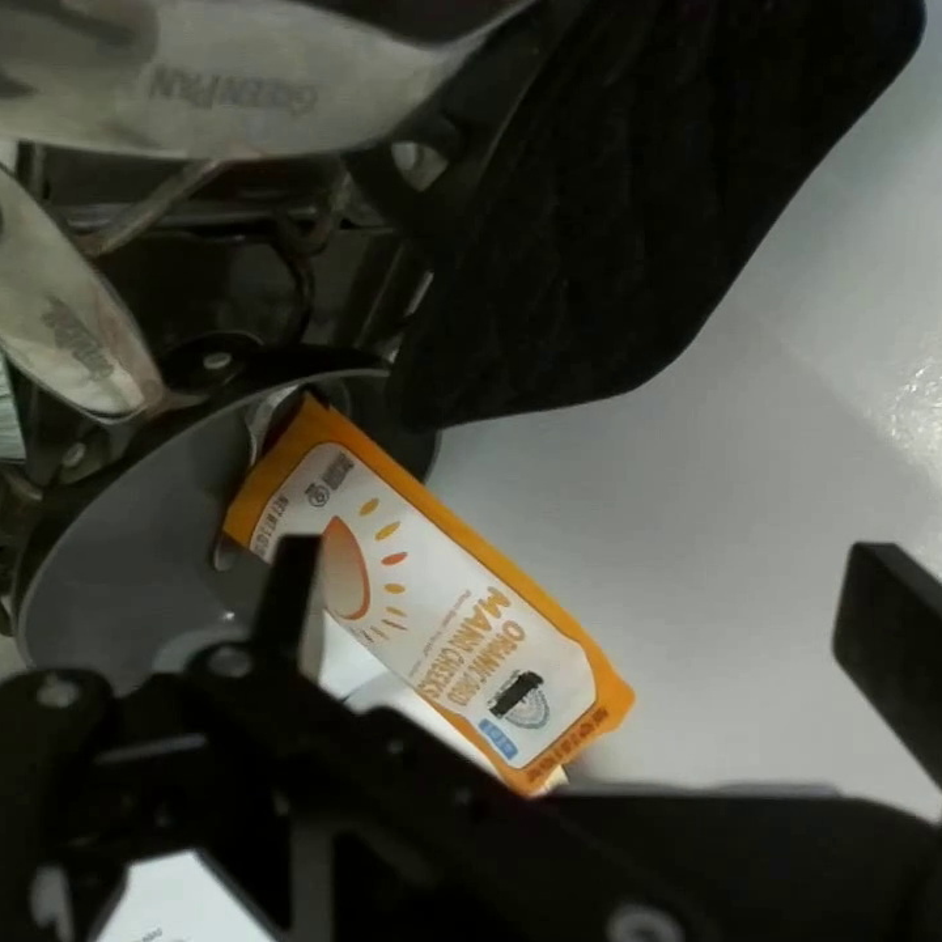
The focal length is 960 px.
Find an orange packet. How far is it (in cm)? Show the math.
Pixel: (432, 601)
Opposite edges: (262, 451), (588, 747)
Size in pixels = √((588 - 262)² + (747 - 451)²) = 440 px
Real size ≈ 18.9 cm
Distance from the camera = focal length × real size / size in pixels = 960 × 18.9 / 440 = 41.2 cm
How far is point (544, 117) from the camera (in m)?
0.242
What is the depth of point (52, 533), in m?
0.334
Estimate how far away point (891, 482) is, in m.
0.454
